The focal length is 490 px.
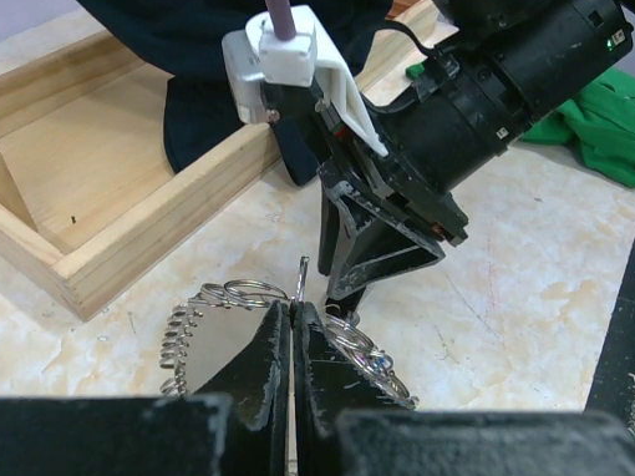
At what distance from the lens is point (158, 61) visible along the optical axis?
0.413 m

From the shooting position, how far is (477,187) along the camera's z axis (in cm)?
46.2

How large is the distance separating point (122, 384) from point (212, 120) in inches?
10.28

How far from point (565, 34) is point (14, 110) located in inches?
17.82

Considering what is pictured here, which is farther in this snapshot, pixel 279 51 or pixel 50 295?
pixel 50 295

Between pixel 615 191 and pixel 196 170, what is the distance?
0.393 m

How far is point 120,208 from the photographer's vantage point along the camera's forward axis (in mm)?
398

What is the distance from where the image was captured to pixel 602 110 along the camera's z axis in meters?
0.479

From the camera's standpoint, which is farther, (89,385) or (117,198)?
(117,198)

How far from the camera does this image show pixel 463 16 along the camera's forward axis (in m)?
0.202

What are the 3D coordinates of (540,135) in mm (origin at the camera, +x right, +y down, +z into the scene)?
(226, -104, 506)

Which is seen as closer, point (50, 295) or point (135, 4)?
point (50, 295)

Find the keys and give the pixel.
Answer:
(375, 355)

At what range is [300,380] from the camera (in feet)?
0.299

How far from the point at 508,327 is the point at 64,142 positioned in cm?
41.7

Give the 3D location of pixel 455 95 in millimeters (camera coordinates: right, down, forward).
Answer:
(63, -66, 229)

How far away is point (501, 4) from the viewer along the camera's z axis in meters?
0.193

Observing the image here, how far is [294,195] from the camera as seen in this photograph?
1.424 feet
